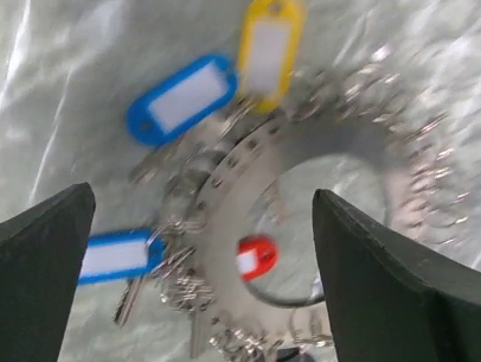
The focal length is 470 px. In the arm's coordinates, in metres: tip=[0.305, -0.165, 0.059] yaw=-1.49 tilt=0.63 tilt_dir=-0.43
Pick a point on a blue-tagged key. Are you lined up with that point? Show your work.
Blue-tagged key: pixel (203, 88)
Where the gripper would land if it went straight down: (165, 144)
Offset right in the image ≈ 0.016 m
Offset up in the image ≈ 0.023 m
Image right, in the arm's axes = (cos(yaw), sin(yaw)) = (cos(-1.49), sin(-1.49)) = (0.081, -0.997)
Image up, in the arm's axes = (-sin(yaw), cos(yaw)) = (0.997, 0.081)
Move = offset right × image right + offset up × image up = 0.016 × (0.081, -0.997) + 0.023 × (0.997, 0.081) = (0.024, -0.014) m
New position = tip + move = (0.305, -0.165) + (0.024, -0.014) = (0.329, -0.179) m
Distance to move = √(0.024² + (-0.014)²) = 0.028 m
Lined up (within 0.02 m)? 0.028 ≥ 0.02, so no
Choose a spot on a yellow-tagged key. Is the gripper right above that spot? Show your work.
Yellow-tagged key: pixel (276, 14)
Where the gripper would land if it went straight down: (165, 144)
Offset right in the image ≈ 0.047 m
Offset up in the image ≈ 0.051 m
Image right, in the arm's axes = (cos(yaw), sin(yaw)) = (cos(-1.49), sin(-1.49)) = (0.081, -0.997)
Image up, in the arm's axes = (-sin(yaw), cos(yaw)) = (0.997, 0.081)
Move = offset right × image right + offset up × image up = 0.047 × (0.081, -0.997) + 0.051 × (0.997, 0.081) = (0.055, -0.043) m
New position = tip + move = (0.305, -0.165) + (0.055, -0.043) = (0.360, -0.208) m
Distance to move = √(0.055² + (-0.043)²) = 0.070 m
Lined up (within 0.02 m)? 0.070 ≥ 0.02, so no
